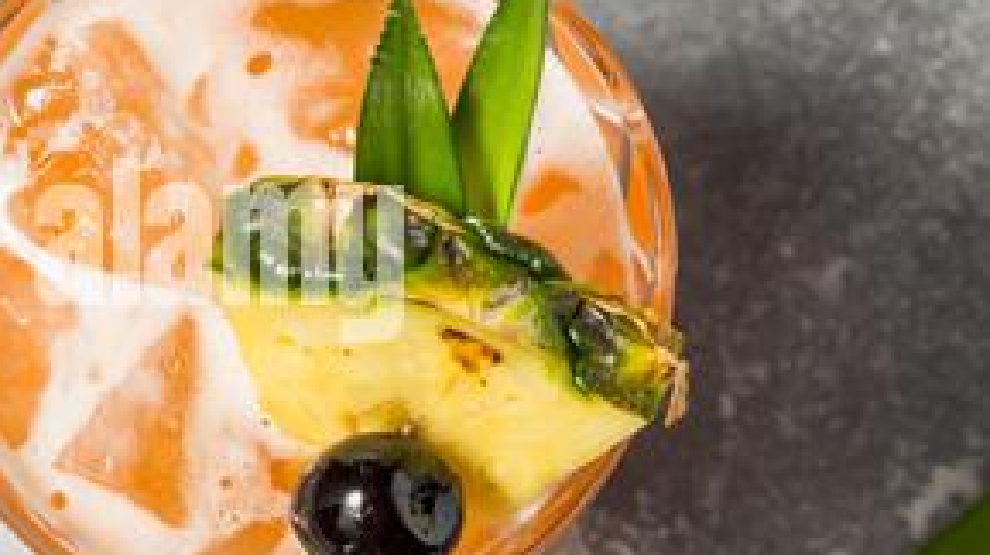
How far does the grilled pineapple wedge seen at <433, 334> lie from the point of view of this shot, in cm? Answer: The distance from the camera to the grilled pineapple wedge seen at <433, 334> is 34.4 cm.
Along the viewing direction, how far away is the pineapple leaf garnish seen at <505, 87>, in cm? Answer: The depth of the pineapple leaf garnish seen at <505, 87> is 37.2 cm.
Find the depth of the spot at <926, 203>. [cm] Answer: The image puts the spot at <926, 203> at a depth of 43.6 cm.
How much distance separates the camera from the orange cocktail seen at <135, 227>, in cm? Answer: The estimated depth of the orange cocktail seen at <135, 227> from the camera is 38.8 cm.
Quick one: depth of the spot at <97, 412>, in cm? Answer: The spot at <97, 412> has a depth from the camera of 39.1 cm.
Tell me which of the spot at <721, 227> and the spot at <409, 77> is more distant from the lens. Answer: Of the spot at <721, 227> and the spot at <409, 77>, the more remote from the camera is the spot at <721, 227>.
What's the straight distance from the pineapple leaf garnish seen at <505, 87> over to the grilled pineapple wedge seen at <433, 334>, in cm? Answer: The segment joining the pineapple leaf garnish seen at <505, 87> and the grilled pineapple wedge seen at <433, 334> has a length of 4.0 cm.
